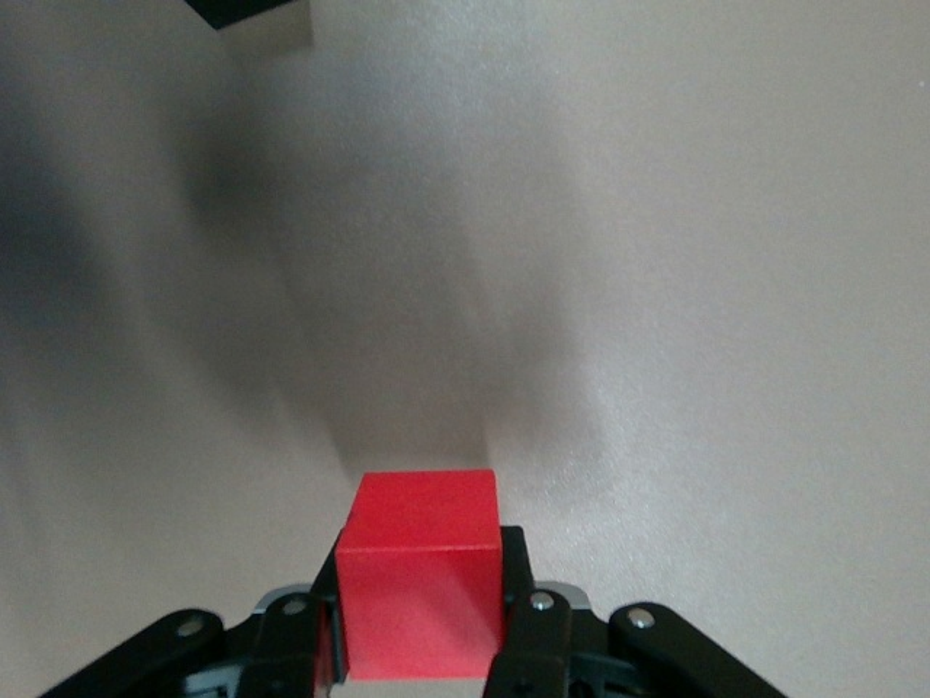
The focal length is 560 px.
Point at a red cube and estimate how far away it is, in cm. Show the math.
Pixel: (417, 548)
Edge pixels: (339, 577), (502, 573)
Size in pixels = sqrt((502 - 339)^2 + (577 - 573)^2) = 163 px
True size ≈ 3.5 cm
Depth = focal length * true size / size in pixels = 560 * 3.5 / 163 = 12.0 cm
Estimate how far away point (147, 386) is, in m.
0.199
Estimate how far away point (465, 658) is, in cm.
12.1
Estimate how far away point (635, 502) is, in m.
0.192
